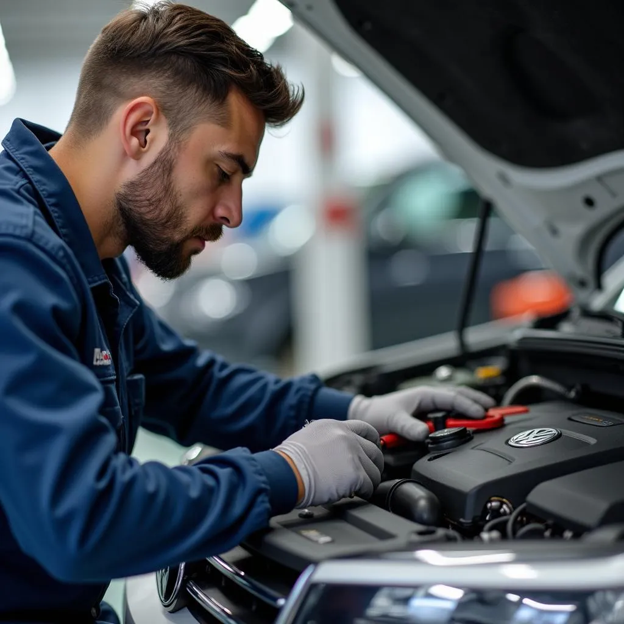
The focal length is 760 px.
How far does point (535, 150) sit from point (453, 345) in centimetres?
55

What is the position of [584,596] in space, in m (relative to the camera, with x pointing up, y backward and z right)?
(-0.27, -0.72, 0.26)

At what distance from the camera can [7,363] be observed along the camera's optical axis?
2.78ft

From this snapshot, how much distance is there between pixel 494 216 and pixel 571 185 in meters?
3.16

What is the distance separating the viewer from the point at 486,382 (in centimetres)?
163

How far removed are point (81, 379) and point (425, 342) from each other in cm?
137

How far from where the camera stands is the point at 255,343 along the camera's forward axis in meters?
4.28

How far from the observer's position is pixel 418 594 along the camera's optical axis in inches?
30.2

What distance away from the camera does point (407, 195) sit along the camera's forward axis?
4703 millimetres

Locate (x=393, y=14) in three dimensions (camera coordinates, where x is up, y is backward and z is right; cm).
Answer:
(53, -135, 15)

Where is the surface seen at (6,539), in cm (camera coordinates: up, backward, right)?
(-30, -100, -41)

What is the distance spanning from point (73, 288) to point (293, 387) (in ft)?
1.87

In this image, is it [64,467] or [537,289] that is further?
[537,289]

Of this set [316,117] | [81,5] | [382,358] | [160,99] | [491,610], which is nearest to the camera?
[491,610]

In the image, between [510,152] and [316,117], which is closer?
[510,152]

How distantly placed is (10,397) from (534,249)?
4.40 feet

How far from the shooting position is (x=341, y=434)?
1053 millimetres

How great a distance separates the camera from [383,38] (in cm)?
143

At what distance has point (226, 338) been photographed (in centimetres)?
409

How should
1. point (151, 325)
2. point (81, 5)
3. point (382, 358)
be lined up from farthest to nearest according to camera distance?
1. point (81, 5)
2. point (382, 358)
3. point (151, 325)

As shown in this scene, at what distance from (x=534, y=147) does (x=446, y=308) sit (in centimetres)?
290

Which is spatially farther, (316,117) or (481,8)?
(316,117)

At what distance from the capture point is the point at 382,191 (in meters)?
4.66
